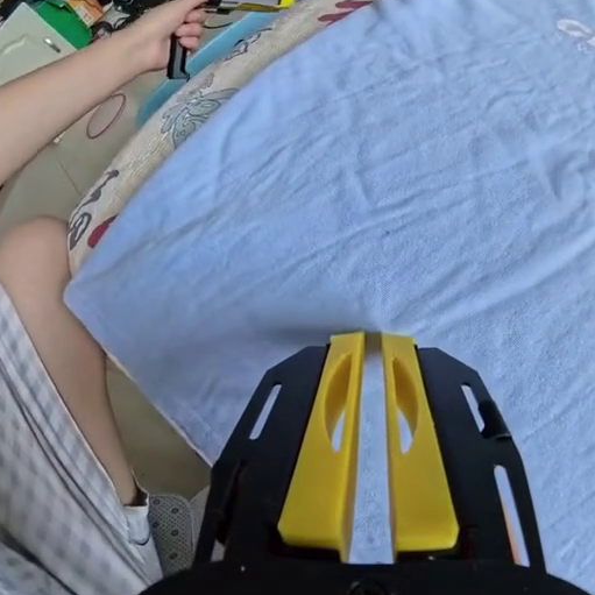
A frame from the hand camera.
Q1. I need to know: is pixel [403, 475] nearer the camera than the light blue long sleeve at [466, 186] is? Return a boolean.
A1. True

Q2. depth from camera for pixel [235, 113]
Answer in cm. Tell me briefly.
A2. In camera coordinates, pixel [235, 113] has a depth of 27.6 centimetres.

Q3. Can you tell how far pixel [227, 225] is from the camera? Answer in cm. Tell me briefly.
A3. The camera is separated from pixel [227, 225] by 25.3 centimetres.

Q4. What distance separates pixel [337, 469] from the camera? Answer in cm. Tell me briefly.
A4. From the lens, pixel [337, 469] is about 6.7 centimetres away.

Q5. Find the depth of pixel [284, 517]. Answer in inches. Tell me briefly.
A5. Along the camera's viewing axis, pixel [284, 517] is 2.3 inches out.

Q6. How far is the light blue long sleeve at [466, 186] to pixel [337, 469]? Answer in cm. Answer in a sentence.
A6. A string stretched from the light blue long sleeve at [466, 186] to pixel [337, 469] would measure 21.0 centimetres.

